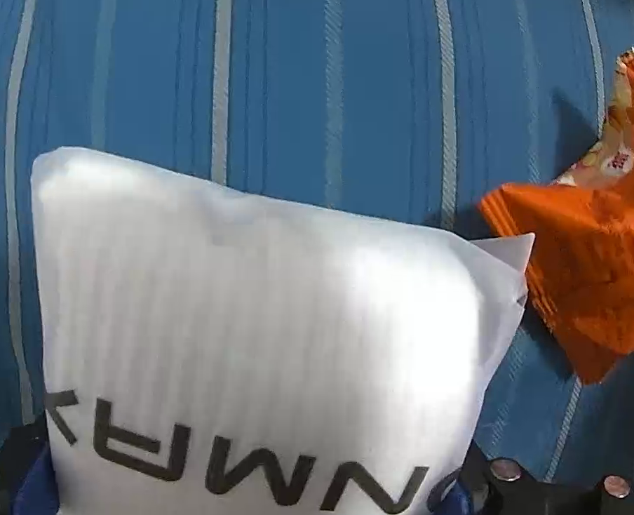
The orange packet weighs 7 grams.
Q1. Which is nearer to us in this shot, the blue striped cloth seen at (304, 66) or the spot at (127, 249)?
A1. spot at (127, 249)

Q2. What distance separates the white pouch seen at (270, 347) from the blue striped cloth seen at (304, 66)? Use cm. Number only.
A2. 6.4

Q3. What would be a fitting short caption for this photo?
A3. Pouch and packet on striped fabric

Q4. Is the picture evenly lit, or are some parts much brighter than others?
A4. Uneven, with bright glare in places

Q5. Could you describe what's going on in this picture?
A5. A white pouch with large dark lettering, seen upside down, lies on a blue striped cloth. To the right is a shiny orange packet with a patterned part near the top. Dark parts, probably of a gripper, show at the bottom corners.

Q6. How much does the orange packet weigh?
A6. 7 grams

